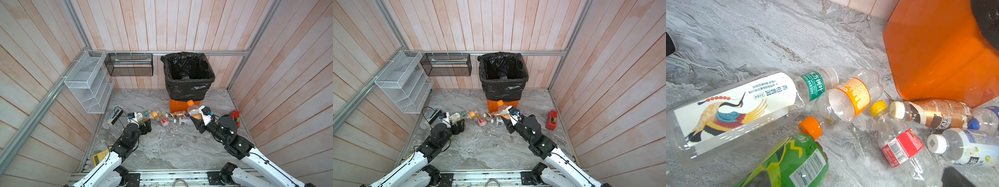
The green bottle at pixel [789, 169] lies to the gripper's left.
Projected onto the approach axis, the distance from the fingertips to the green bottle at pixel [789, 169] comes to 6cm.
